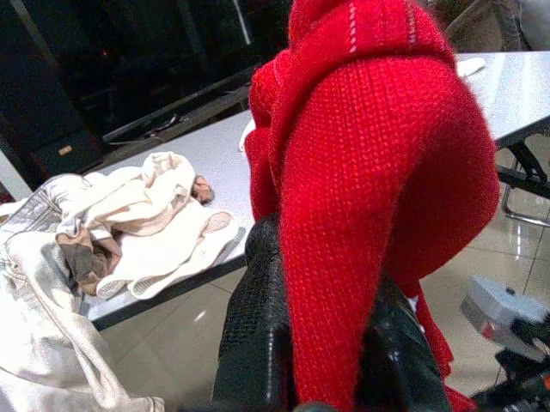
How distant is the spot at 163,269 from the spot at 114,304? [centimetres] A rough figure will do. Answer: approx. 6 centimetres
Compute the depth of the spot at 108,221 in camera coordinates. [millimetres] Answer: approx. 426 millimetres
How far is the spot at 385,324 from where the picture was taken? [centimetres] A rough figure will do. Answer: approx. 6 centimetres
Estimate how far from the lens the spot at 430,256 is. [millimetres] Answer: approx. 83 millimetres
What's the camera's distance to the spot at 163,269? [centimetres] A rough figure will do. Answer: approx. 38 centimetres
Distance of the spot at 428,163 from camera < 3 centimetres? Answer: no
